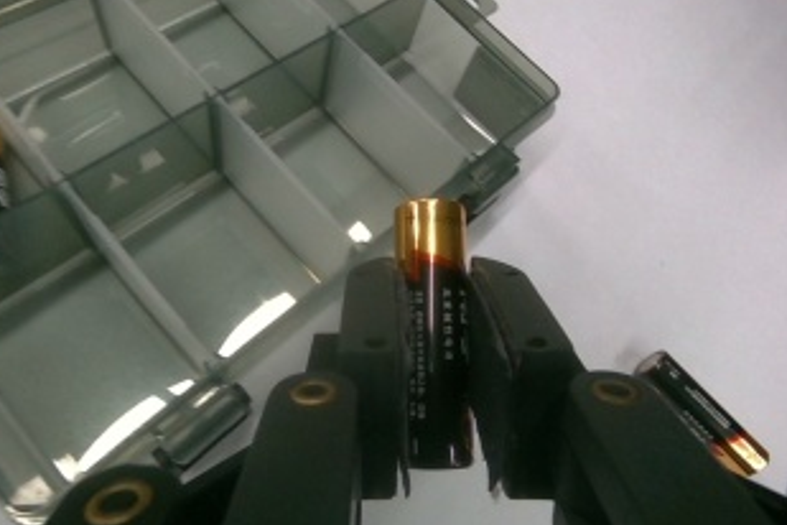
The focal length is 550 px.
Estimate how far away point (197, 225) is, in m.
0.185
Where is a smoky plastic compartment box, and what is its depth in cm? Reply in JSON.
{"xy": [227, 105], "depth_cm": 15.8}
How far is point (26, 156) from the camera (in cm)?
15.8
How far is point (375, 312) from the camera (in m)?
0.086
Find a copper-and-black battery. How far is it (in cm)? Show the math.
Pixel: (429, 220)
Endpoints: (428, 199), (439, 466)
Span in the image = √((439 − 428)² + (466 − 199)²) = 267 px
Actual span ≈ 4.9 cm
Depth = focal length × actual span ÷ span in the image = 550 × 4.9 ÷ 267 = 10.1 cm
